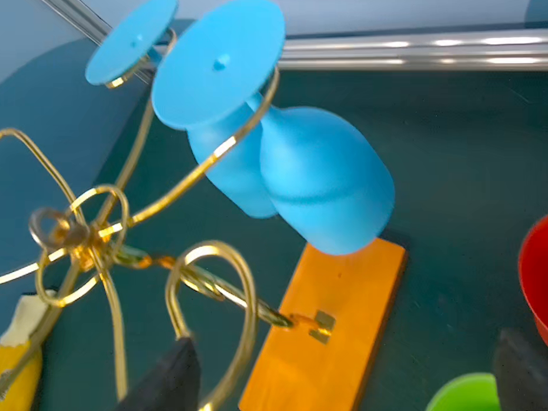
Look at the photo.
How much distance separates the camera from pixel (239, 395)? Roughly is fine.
51cm
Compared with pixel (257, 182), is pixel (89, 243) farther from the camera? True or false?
false
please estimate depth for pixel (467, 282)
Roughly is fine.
41cm
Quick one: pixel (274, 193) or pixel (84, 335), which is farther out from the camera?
pixel (84, 335)
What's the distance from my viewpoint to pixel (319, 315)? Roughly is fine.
47cm
